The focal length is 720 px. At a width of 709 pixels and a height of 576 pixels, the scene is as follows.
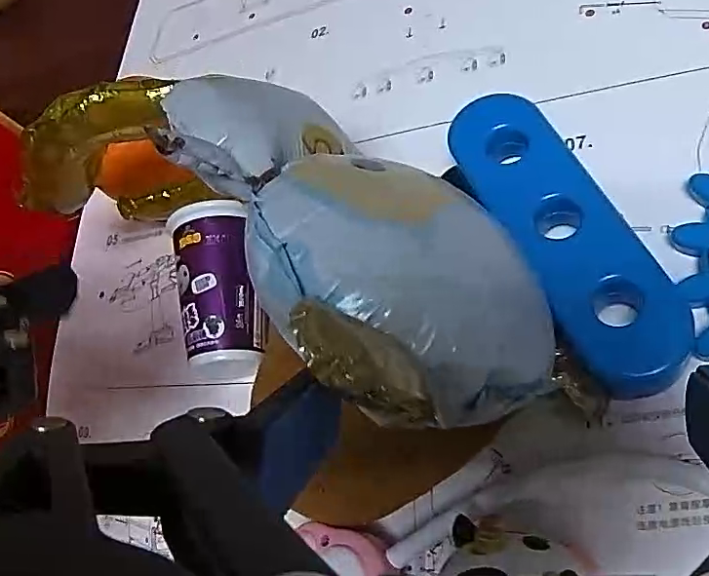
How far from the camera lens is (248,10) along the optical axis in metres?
0.41

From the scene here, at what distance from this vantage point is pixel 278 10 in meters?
0.40

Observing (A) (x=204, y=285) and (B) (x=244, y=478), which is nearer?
(B) (x=244, y=478)

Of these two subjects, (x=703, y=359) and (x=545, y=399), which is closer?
(x=703, y=359)

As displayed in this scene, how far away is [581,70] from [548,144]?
50 millimetres

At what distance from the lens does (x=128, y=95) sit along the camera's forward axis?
0.806 feet

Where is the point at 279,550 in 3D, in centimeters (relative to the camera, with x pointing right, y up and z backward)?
(-0.8, -2.6, -7.0)

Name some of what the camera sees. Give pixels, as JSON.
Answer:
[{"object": "foil balloon", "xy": [391, 294]}]

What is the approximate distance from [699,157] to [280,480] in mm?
205

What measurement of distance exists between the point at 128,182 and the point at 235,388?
126 mm

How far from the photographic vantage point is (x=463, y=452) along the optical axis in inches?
9.92

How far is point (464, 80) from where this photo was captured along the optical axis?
31.2cm

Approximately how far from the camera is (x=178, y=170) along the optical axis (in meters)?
0.35

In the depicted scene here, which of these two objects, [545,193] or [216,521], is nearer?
[216,521]

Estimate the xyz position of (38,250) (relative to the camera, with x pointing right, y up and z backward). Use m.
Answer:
(-0.188, 0.017, -0.402)

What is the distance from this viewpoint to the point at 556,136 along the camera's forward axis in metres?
0.26

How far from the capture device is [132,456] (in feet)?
0.30

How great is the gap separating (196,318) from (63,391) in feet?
0.47
